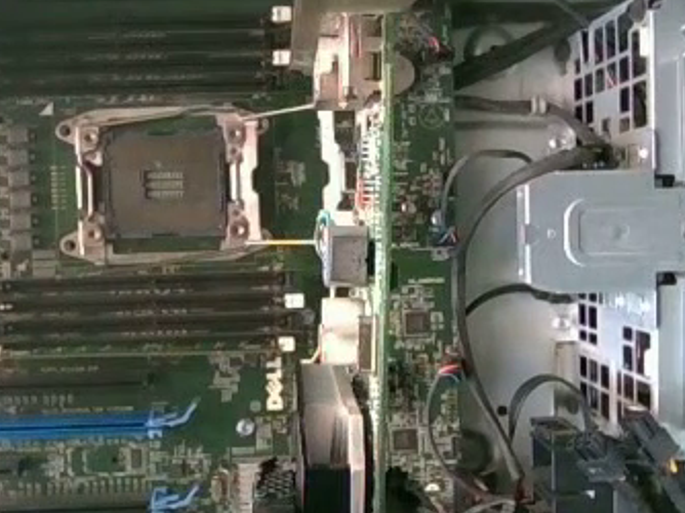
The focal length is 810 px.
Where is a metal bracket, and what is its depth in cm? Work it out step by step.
Position in the image: (599, 230)
Endpoints: (626, 171), (626, 290)
Span in the image = 290 - 171 = 119 px
Real span ≈ 4.8 cm
Depth = focal length × real span / span in the image = 810 × 4.8 / 119 = 32.7 cm
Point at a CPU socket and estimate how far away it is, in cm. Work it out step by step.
Position in the image: (167, 191)
Endpoints: (78, 188), (250, 181)
Span in the image = √((250 - 78)² + (188 - 181)²) = 172 px
Real span ≈ 8.4 cm
Depth = focal length × real span / span in the image = 810 × 8.4 / 172 = 39.6 cm
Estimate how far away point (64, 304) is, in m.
0.395
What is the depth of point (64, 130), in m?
0.396
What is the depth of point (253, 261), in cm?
39.8
